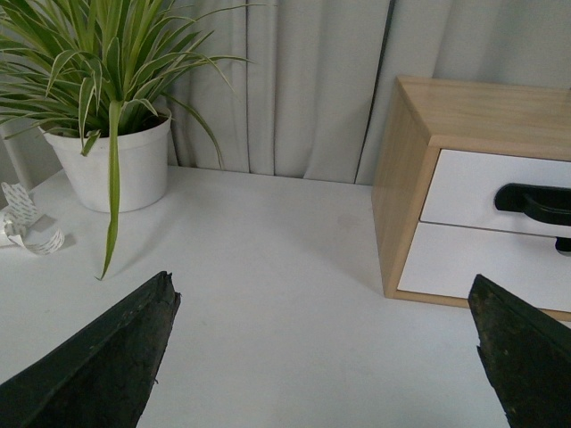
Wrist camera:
> is the point at (x=138, y=84) further away than 8.2 inches from cam
yep
> how far away is the point at (x=240, y=228) from the point at (x=67, y=299)
Roughly is fine. Use a full sentence.
distance from the point at (x=67, y=299) to the point at (x=240, y=228) is roughly 10 inches
> I'm wondering how far the white pot located at (x=144, y=165) is from the point at (x=426, y=294). Roughly is fine. Use a full sentence.
Measured in 3D, the distance from the point at (x=426, y=294) to the white pot located at (x=144, y=165) is 18 inches.
